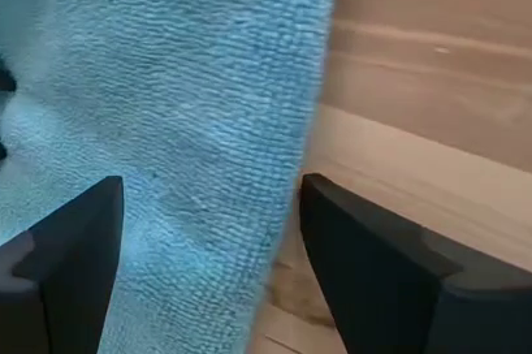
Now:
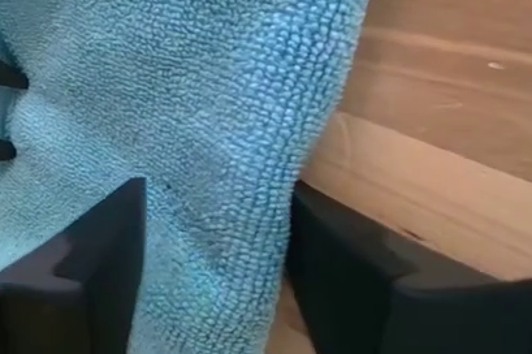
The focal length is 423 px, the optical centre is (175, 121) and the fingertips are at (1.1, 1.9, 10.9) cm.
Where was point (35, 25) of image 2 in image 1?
[20, 29]
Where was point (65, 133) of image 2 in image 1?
[53, 131]
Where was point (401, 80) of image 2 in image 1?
[359, 67]
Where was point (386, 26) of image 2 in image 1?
[345, 18]
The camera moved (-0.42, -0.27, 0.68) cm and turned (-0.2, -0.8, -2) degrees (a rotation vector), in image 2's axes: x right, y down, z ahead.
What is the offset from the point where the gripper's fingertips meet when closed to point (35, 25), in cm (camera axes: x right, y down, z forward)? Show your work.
Same point in image 1: (20, 29)
Lens distortion: small
With the camera's turn undone = (20, 29) rotated by (0.2, 0.8, 2) degrees = (30, 23)
Shift in x = 30 - 35 = -5 px, too small to triangulate
Estimated depth ≈ 14.7 cm
Right of the camera = (x - centre x) × depth / focal length = (35 - 175) × 14.7 / 423 = -4.9 cm
Down from the camera = (y - centre y) × depth / focal length = (25 - 121) × 14.7 / 423 = -3.3 cm
From the fingertips = (right, down, depth) - fingertips = (-4.9, -3.3, 14.7) - (1.1, 1.9, 10.9) = (-6.0, -5.2, 3.8) cm
Would closing now pinch that exact spot? no
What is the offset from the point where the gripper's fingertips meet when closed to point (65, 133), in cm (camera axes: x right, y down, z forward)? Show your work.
Same point in image 1: (53, 131)
Lens distortion: small
With the camera's turn undone = (53, 131) rotated by (0.2, 0.8, 2) degrees = (59, 125)
Shift in y = 125 - 133 = -8 px, too small to triangulate
Estimated depth ≈ 14.6 cm
Right of the camera = (x - centre x) × depth / focal length = (65 - 175) × 14.6 / 423 = -3.8 cm
Down from the camera = (y - centre y) × depth / focal length = (133 - 121) × 14.6 / 423 = 0.4 cm
From the fingertips = (right, down, depth) - fingertips = (-3.8, 0.4, 14.6) - (1.1, 1.9, 10.9) = (-4.9, -1.5, 3.7) cm
Would closing now pinch that exact spot? no
